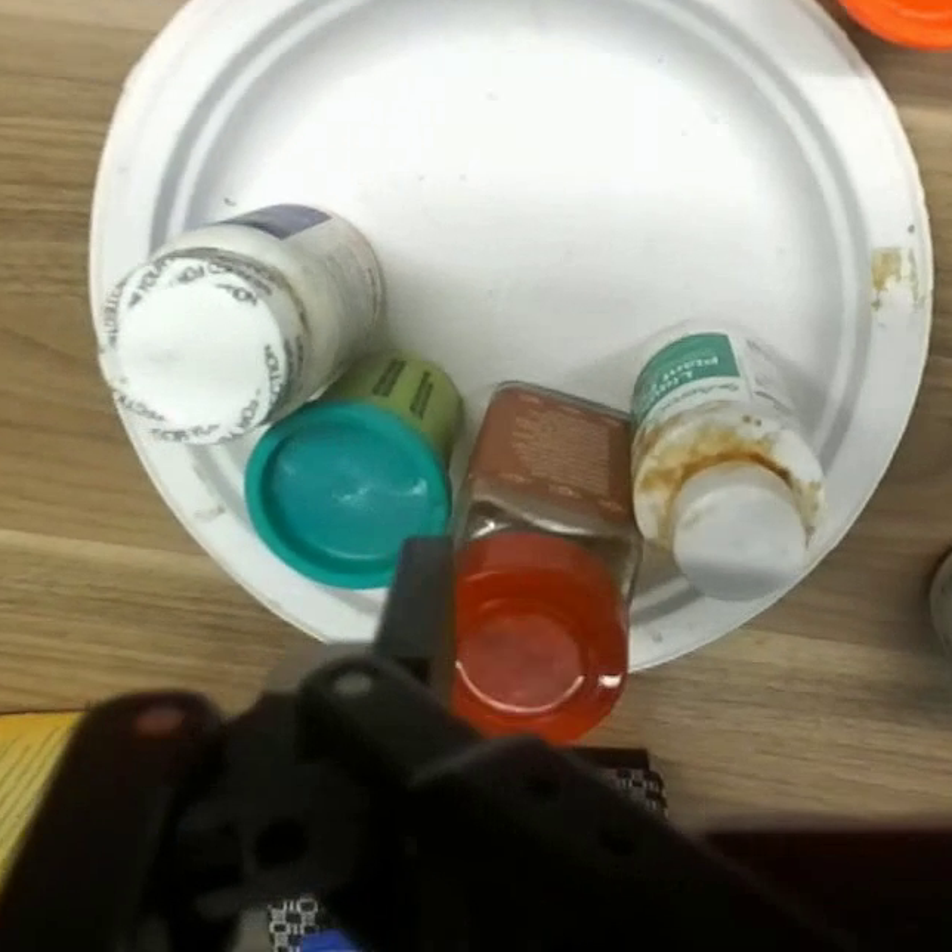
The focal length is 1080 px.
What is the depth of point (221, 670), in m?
0.352
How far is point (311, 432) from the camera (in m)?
0.260
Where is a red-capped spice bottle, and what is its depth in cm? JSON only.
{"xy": [549, 532], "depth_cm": 22.9}
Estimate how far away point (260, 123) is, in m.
0.281
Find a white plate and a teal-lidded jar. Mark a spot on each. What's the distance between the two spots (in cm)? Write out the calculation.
White plate: at (510, 70), depth ~ 27.5 cm
Teal-lidded jar: at (345, 476), depth ~ 26.4 cm
Difference across the image ~ 11.0 cm
Depth difference = 27.5 - 26.4 = 1.1 cm
Distance = sqrt(difference across the image**2 + depth difference**2) = sqrt(11.0**2 + 1.1**2) = 11.1 cm
